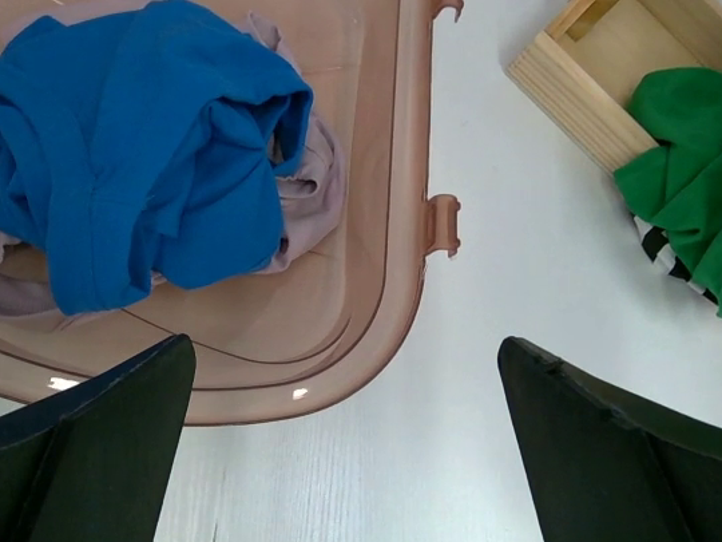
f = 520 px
Compute the depth of the surface at column 437, row 295 in camera coordinates. In mm, please. No need to be exact.
Answer: 431
The surface at column 354, row 86 or the surface at column 233, row 74, farther from camera?
Answer: surface at column 354, row 86
Report the depth difference of the surface at column 635, row 42 with respect to the surface at column 364, row 98. In mm, please. No need to be exact.
Answer: 155
